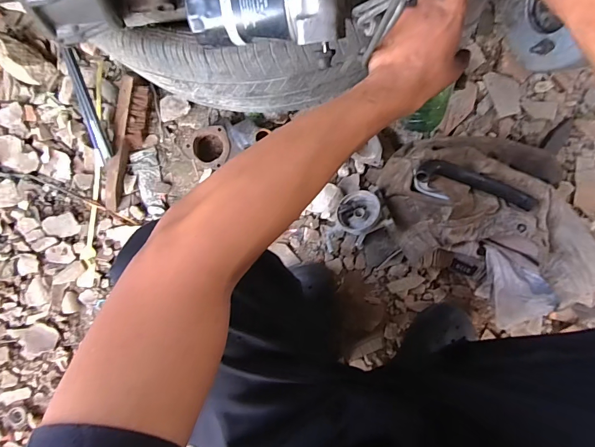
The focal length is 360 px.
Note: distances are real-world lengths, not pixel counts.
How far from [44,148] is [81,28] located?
33.0 cm

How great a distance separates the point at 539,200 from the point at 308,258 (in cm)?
41.2

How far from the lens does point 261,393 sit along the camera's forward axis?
36.3 cm

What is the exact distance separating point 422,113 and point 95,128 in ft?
1.71

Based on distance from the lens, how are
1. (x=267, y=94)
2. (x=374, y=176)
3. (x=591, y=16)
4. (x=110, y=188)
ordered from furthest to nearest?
(x=374, y=176)
(x=110, y=188)
(x=267, y=94)
(x=591, y=16)

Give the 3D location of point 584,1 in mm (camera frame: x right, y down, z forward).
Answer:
(248, -192, 316)

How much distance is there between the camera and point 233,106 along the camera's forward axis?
1.949 feet

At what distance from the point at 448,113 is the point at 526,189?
19.9 centimetres

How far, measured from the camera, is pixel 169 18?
49.2cm

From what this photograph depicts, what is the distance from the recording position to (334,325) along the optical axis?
0.70 meters

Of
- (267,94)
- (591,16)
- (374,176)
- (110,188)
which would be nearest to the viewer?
(591,16)

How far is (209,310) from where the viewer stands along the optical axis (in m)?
0.21

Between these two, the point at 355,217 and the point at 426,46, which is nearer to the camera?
the point at 426,46

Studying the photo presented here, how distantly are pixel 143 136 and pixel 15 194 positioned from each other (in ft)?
0.82

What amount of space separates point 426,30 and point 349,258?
431 millimetres

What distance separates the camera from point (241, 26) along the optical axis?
38.9cm

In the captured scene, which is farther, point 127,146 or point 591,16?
point 127,146

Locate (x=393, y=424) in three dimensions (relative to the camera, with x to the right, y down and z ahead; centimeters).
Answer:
(11.7, 24.5, 44.4)

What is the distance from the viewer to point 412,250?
0.65 metres

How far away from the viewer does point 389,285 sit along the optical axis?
28.03 inches

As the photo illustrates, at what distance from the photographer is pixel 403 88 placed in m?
0.32

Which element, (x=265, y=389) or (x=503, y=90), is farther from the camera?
(x=503, y=90)

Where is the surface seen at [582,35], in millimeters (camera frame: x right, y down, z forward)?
(253, -167, 324)
